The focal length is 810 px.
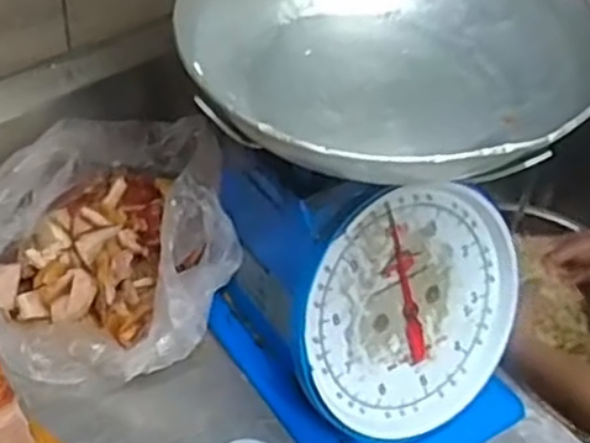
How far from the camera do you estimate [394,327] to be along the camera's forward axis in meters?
0.619

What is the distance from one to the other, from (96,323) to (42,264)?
71 mm

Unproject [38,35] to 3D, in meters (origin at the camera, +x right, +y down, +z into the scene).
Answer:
(-0.228, -0.166, 0.689)

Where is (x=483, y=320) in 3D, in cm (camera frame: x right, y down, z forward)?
(14.5, 7.8, 67.2)

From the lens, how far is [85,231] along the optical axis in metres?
0.720

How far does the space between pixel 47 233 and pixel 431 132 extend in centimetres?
34.9

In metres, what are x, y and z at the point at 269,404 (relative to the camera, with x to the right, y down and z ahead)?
(-0.023, 0.152, 0.679)

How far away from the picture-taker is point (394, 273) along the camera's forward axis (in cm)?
61.1

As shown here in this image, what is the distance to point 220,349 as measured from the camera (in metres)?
0.713

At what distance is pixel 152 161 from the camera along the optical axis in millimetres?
783

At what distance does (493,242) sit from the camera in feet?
2.148

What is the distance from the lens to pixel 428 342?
643 mm

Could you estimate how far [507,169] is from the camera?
1.531 feet

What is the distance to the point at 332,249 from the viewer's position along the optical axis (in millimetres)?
572

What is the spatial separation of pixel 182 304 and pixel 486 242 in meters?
0.240

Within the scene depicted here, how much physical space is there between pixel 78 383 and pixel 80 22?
322mm
